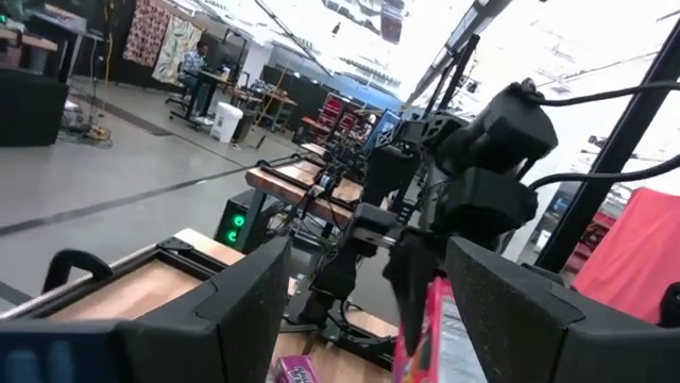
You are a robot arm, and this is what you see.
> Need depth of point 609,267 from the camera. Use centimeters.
295.8 cm.
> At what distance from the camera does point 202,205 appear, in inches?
126.6 in.
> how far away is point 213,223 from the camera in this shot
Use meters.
2.955 m.
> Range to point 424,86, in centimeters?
505.9 cm.
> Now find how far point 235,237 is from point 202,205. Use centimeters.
120.2 cm.
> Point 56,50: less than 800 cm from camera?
Yes.
